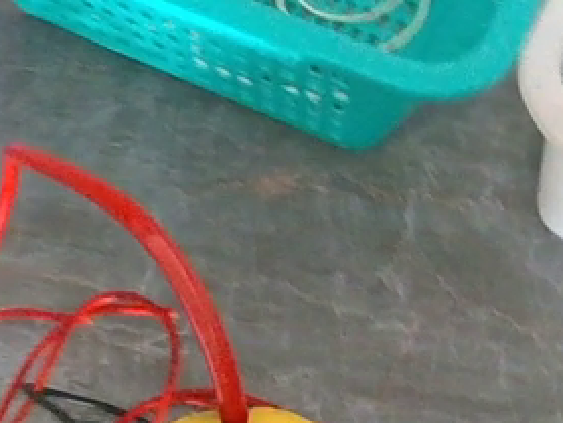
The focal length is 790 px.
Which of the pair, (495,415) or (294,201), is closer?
(495,415)

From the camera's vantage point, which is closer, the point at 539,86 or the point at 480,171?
the point at 539,86

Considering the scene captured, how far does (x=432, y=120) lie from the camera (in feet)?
1.215

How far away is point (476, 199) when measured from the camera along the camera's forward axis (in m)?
0.353

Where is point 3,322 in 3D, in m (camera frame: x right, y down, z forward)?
(-0.110, 0.044, 0.311)

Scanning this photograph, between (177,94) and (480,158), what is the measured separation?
14.2 centimetres

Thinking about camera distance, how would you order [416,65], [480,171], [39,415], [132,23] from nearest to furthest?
[416,65] → [39,415] → [132,23] → [480,171]

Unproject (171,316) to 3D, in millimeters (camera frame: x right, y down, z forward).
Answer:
(-44, 41, 316)

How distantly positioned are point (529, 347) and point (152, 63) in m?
0.203

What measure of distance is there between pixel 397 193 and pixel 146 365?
0.130m

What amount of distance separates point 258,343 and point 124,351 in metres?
0.052

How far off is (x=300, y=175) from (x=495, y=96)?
4.14 inches

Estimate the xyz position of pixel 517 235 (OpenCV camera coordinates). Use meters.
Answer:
(0.101, 0.010, 0.346)

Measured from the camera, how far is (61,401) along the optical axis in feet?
0.982

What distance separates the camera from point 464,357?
320mm

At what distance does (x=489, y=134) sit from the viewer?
0.369m

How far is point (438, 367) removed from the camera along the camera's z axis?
1.042 feet

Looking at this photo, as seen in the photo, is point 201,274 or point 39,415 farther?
point 201,274

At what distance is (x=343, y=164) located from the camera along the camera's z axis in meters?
0.355

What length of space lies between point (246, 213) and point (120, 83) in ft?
0.293

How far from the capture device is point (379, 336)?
32.1 cm

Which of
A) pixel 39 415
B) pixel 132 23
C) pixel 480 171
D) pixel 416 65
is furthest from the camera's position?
pixel 480 171

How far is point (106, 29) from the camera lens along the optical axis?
1.134ft
